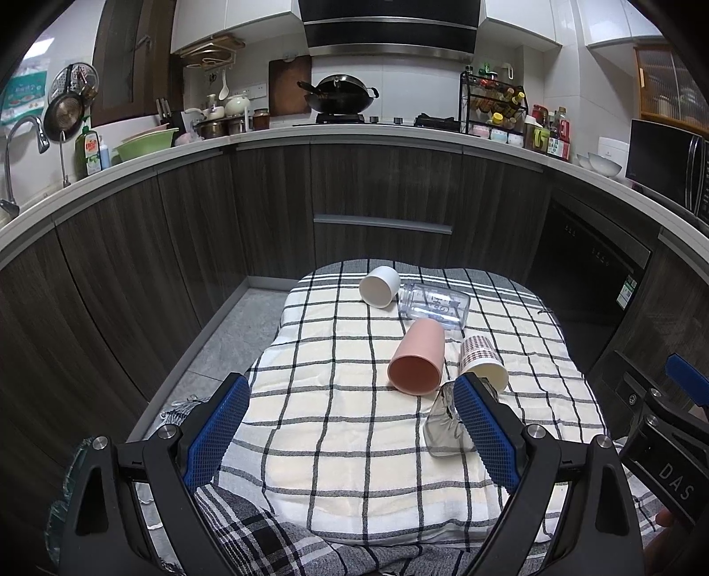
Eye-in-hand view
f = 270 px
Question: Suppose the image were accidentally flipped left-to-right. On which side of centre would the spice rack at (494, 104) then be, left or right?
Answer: Left.

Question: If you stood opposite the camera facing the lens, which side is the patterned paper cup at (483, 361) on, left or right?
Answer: Left.

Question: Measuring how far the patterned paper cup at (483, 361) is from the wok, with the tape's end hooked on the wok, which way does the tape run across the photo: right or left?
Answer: Right.

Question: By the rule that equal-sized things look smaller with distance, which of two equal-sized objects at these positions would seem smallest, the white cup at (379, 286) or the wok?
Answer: The wok.

